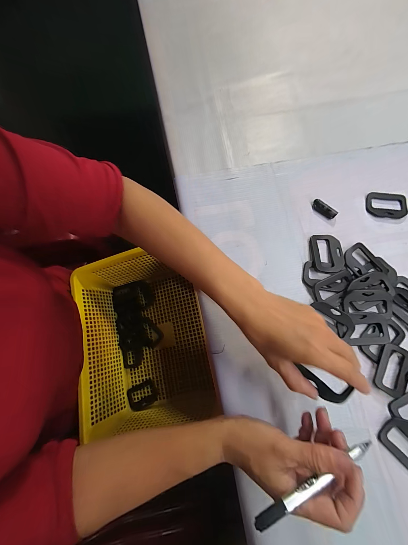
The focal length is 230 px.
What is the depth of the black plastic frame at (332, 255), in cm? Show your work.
Edge pixels: (326, 235), (326, 273)
Actual span across the line of sight ≈ 5.6 cm
Span in pixels = 273 − 235 = 38 px
Depth = focal length × actual span ÷ span in pixels = 230 × 5.6 ÷ 38 = 33.9 cm
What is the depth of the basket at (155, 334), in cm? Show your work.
Edge pixels: (118, 253), (153, 427)
Actual span across the line of sight ≈ 33.3 cm
Span in pixels = √((153 − 118)² + (427 − 253)²) = 177 px
Depth = focal length × actual span ÷ span in pixels = 230 × 33.3 ÷ 177 = 43.3 cm
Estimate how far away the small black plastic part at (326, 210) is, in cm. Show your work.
Edge pixels: (312, 202), (335, 217)
Actual span across the line of sight ≈ 4.2 cm
Span in pixels = √((335 − 312)² + (217 − 202)²) = 27 px
Depth = focal length × actual span ÷ span in pixels = 230 × 4.2 ÷ 27 = 35.8 cm
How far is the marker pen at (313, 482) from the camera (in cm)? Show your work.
Edge pixels: (255, 527), (371, 444)
Actual span across the line of sight ≈ 12.1 cm
Span in pixels = √((371 − 255)² + (527 − 444)²) = 143 px
Depth = focal length × actual span ÷ span in pixels = 230 × 12.1 ÷ 143 = 19.5 cm
